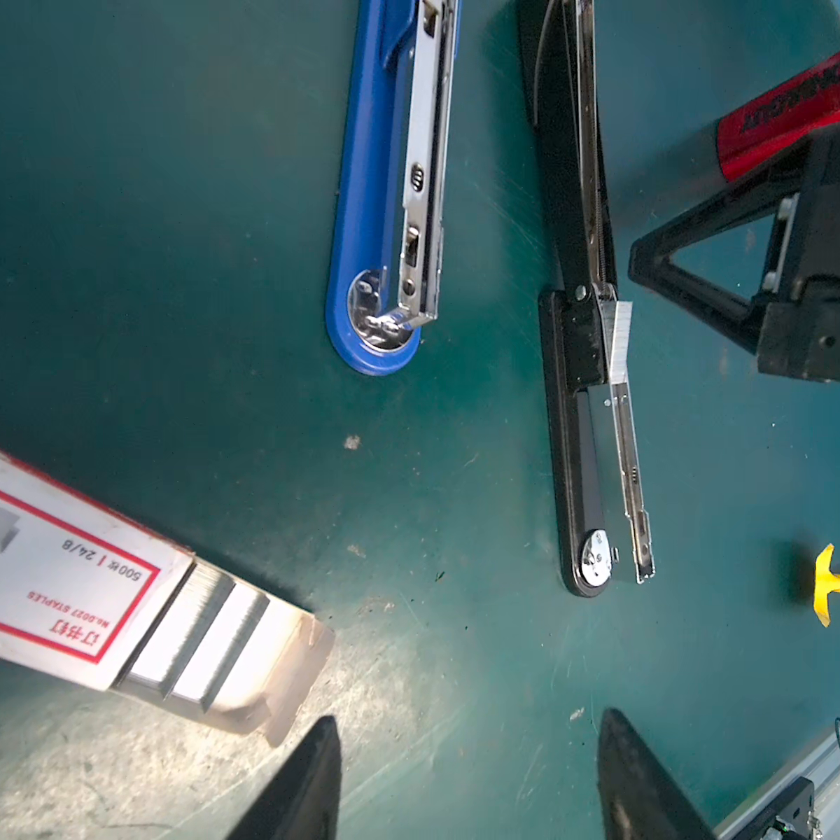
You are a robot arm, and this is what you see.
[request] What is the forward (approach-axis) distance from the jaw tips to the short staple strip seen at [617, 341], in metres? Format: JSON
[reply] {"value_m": 0.155}
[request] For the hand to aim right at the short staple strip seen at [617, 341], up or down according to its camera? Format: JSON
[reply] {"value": "up"}
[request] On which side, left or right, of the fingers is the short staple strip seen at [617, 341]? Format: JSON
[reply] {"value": "right"}
